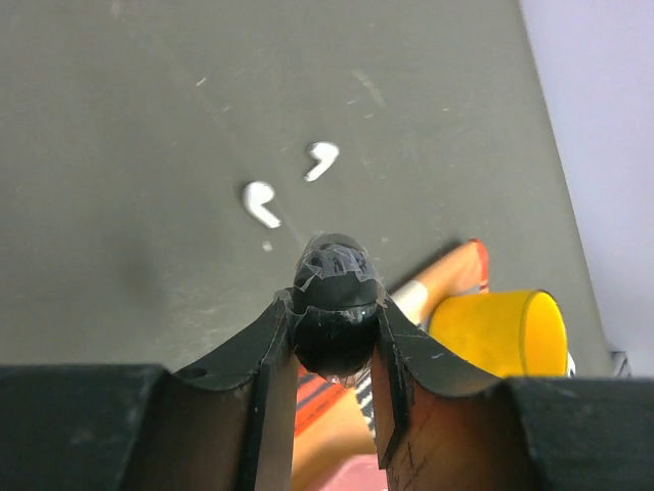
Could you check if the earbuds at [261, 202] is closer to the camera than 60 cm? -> Yes
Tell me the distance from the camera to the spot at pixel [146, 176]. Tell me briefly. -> 21.3 cm from the camera.
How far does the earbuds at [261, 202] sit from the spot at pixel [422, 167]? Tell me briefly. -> Straight line: 19.2 cm.
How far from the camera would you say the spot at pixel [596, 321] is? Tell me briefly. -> Estimated at 65.2 cm.
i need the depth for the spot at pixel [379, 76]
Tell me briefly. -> It's 35.8 cm away.
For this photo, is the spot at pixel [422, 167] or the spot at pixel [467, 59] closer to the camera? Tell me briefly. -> Closer: the spot at pixel [422, 167]
